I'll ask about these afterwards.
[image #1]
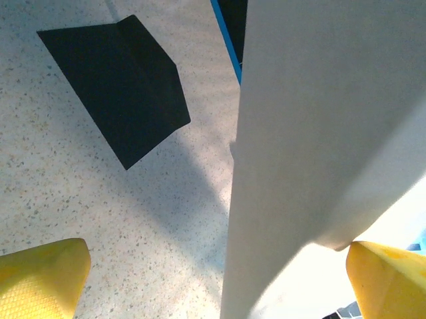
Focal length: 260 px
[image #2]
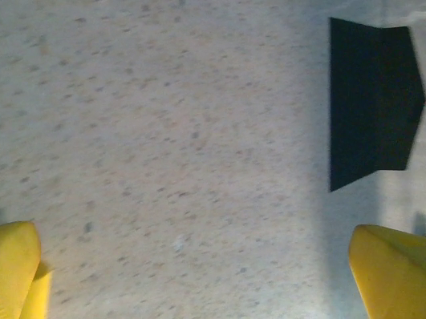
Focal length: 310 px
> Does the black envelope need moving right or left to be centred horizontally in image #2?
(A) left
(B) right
A
